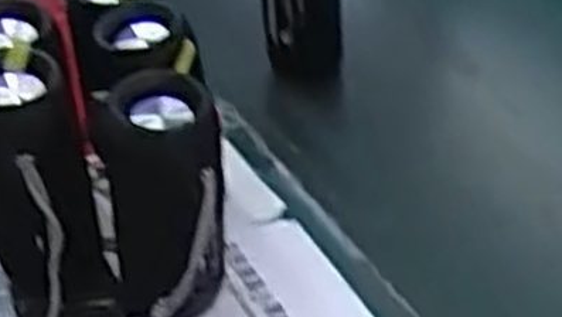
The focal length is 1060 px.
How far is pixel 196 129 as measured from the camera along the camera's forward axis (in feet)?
1.96

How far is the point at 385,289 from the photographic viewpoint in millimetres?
703

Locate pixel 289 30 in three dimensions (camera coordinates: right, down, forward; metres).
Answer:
(0.008, -0.110, 0.908)

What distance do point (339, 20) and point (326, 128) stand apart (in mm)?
93

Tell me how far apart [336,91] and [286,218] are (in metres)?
0.21

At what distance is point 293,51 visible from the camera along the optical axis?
919 millimetres

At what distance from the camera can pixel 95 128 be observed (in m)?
0.72

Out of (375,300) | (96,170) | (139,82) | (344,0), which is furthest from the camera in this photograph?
(344,0)

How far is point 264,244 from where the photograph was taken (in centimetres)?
72.9

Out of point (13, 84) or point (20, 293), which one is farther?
point (20, 293)

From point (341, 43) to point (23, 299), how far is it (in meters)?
0.35

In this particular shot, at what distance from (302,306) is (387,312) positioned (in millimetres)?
56

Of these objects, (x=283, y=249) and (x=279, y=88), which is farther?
(x=279, y=88)

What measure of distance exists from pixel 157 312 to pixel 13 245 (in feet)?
0.38

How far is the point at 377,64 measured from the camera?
91.5 cm

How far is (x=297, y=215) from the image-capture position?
74.7cm

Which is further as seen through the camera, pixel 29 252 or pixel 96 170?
pixel 96 170

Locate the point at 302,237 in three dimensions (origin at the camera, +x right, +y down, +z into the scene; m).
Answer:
(0.015, 0.054, 0.733)

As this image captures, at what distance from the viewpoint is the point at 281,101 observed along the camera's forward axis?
0.93 meters

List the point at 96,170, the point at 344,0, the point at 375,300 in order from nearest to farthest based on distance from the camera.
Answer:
the point at 375,300, the point at 96,170, the point at 344,0

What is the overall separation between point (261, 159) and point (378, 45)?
176 millimetres

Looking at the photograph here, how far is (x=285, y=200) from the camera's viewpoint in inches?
29.77

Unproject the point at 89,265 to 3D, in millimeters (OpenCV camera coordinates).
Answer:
(-122, 68, 691)
